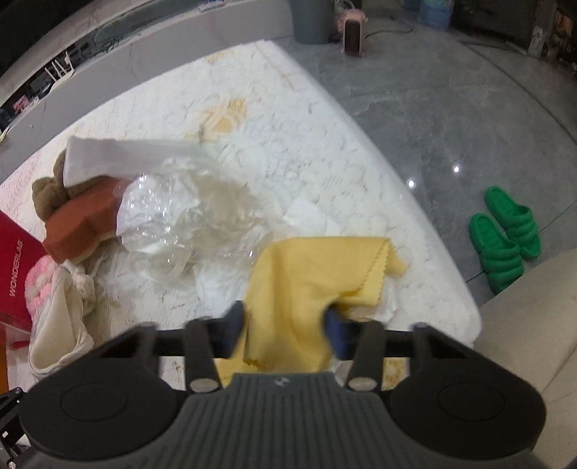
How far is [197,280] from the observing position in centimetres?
19.2

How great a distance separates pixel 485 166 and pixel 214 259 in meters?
0.967

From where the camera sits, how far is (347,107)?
0.907 m

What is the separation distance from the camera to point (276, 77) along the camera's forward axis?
338mm

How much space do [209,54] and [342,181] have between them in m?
1.571

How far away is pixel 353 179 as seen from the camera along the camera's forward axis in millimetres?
237

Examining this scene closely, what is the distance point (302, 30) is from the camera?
118.0 centimetres

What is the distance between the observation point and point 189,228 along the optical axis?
15.2cm

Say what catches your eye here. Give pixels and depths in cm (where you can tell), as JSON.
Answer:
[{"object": "small heater", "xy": [353, 33], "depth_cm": 97.8}, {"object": "yellow cloth", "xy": [299, 281], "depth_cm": 15.2}, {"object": "beige seat", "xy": [534, 324]}]

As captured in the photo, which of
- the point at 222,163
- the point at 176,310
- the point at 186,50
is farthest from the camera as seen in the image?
the point at 186,50

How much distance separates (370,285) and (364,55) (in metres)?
1.442

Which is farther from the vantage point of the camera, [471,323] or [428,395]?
[471,323]

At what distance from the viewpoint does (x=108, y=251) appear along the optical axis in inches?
8.99

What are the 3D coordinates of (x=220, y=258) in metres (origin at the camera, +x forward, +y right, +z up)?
(0.179, -0.044, -0.011)

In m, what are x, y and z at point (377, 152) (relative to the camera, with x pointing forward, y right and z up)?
(0.257, 0.094, 0.093)

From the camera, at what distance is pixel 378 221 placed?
0.705 ft

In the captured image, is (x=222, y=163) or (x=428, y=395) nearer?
(x=428, y=395)

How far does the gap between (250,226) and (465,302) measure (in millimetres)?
175
